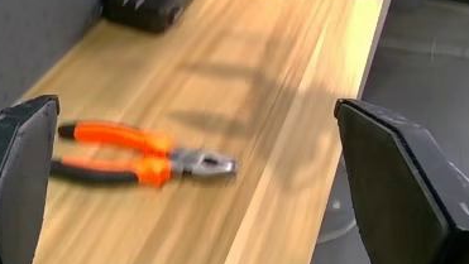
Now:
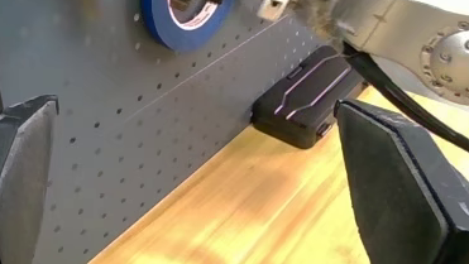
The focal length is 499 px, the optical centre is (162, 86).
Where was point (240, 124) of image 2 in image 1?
[89, 20]
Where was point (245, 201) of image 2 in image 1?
[99, 94]
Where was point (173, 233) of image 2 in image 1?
hidden
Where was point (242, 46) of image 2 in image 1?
out of view
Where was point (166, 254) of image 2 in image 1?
hidden
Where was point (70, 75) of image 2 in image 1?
out of view
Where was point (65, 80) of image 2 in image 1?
out of view
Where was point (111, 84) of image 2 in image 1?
out of view
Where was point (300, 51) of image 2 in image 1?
out of view
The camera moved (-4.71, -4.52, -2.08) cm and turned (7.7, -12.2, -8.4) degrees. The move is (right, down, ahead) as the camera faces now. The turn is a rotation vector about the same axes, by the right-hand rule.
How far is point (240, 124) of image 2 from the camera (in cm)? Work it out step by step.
Same point in image 1: (89, 20)
Lens distortion: small
Corrected for the turn = (89, 20) rotated by (-7.7, 12.2, 8.4) degrees = (201, 86)
Shift in x = 201 − 240 = -39 px
Pixels from centre = 201 − 162 = 39 px
Depth = (focal length × move right − pixels from centre × move ahead) ÷ shift = (499 × (-4.71) − 39 × (-2.08)) ÷ (-39) = (-2350.29 − (-81.12)) ÷ (-39) = -2269.17 ÷ (-39) = 58.2 cm
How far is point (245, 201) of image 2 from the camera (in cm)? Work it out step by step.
Same point in image 1: (99, 94)
Lens distortion: small
Corrected for the turn = (99, 94) rotated by (-7.7, 12.2, 8.4) degrees = (200, 160)
Shift in x = 200 − 245 = -45 px
Pixels from centre = 200 − 162 = 38 px
Depth = (focal length × move right − pixels from centre × move ahead) ÷ shift = (499 × (-4.71) − 38 × (-2.08)) ÷ (-45) = (-2350.29 − (-79.04)) ÷ (-45) = -2271.25 ÷ (-45) = 50.5 cm
